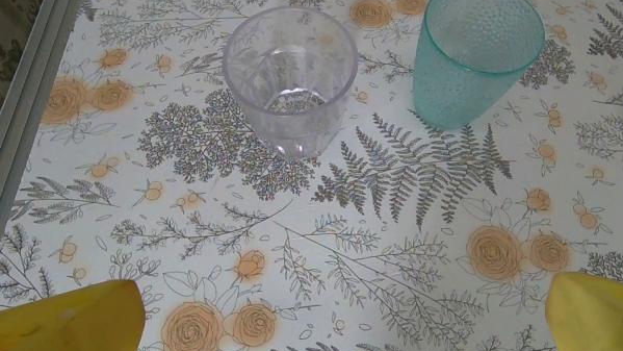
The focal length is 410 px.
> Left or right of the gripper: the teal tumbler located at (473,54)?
Right
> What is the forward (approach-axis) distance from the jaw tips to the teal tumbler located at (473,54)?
About 0.247 m
